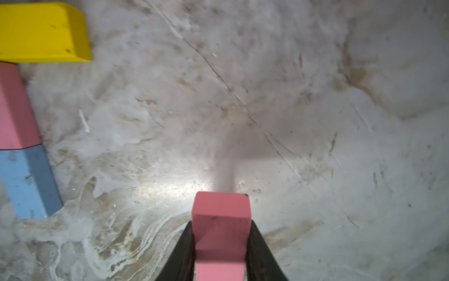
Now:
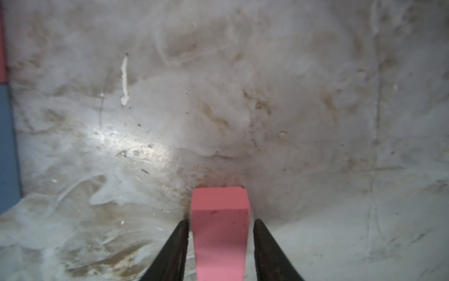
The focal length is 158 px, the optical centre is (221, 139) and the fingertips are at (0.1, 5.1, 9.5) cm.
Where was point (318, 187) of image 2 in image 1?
[215, 135]
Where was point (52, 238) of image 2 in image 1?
[84, 230]
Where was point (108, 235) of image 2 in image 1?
[111, 218]
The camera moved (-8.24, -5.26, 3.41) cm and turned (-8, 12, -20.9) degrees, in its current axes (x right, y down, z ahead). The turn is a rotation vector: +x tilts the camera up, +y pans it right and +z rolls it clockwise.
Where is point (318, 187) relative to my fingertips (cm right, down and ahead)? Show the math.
Same point in image 1: (215, 135)
Lens distortion: small
Corrected for the turn = (215, 135) rotated by (8, -12, 20.9) degrees = (188, 105)
Parallax in x = 188 − 318 = -130 px
Pixels from centre = 188 − 221 = -33 px
Depth = (focal length × move right − pixels from centre × move ahead) / parallax = (158 × (-8.24) − (-33) × 3.41) / (-130) = (-1301.92 − (-112.53)) / (-130) = -1189.39 / (-130) = 9.1 cm
Right of the camera ≈ 5.7 cm
Down from the camera ≈ 2.6 cm
Offset = (right, down, depth) − fingertips = (5.7, 2.6, 9.1) − (0.1, 5.1, 9.5) = (5.6, -2.5, -0.4) cm
Between the fingers? no
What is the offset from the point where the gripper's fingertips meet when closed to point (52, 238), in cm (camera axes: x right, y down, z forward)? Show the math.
Same point in image 1: (84, 230)
Lens distortion: small
Corrected for the turn = (84, 230) rotated by (8, -12, 20.9) degrees = (-4, 152)
Parallax in y = 152 − 238 = -86 px
Pixels from centre = 152 − 139 = 13 px
Depth = (focal length × move down − pixels from centre × move ahead) / parallax = (158 × (-5.26) − 13 × 3.41) / (-86) = (-831.08 − 44.33) / (-86) = -875.41 / (-86) = 10.2 cm
Right of the camera ≈ -10.9 cm
Down from the camera ≈ 6.0 cm
Offset = (right, down, depth) − fingertips = (-10.9, 6.0, 10.2) − (0.1, 5.1, 9.5) = (-11.0, 0.9, 0.7) cm
Between the fingers? no
